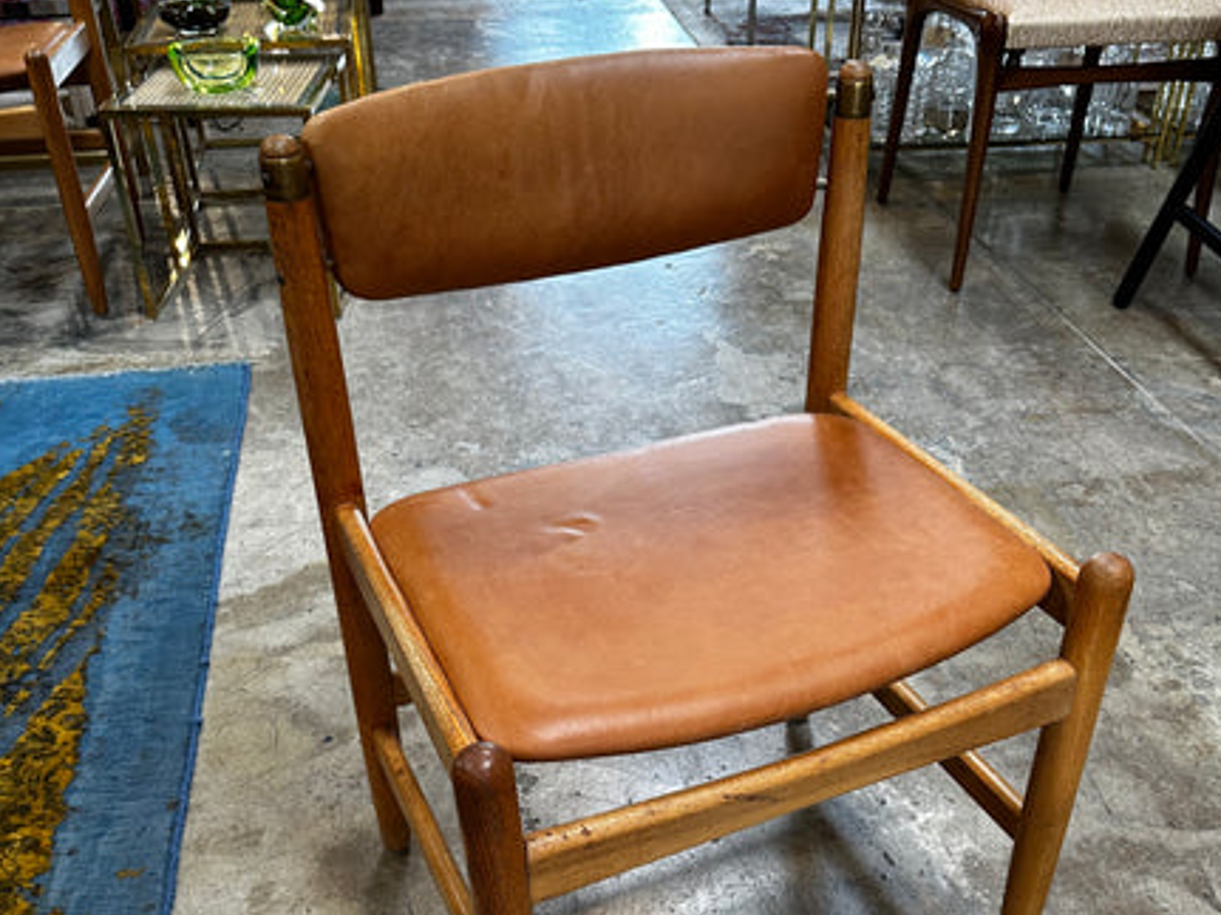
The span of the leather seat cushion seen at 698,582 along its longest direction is 1.6ft.
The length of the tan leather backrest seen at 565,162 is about 1.3ft.
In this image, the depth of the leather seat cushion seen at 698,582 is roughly 4.2ft.
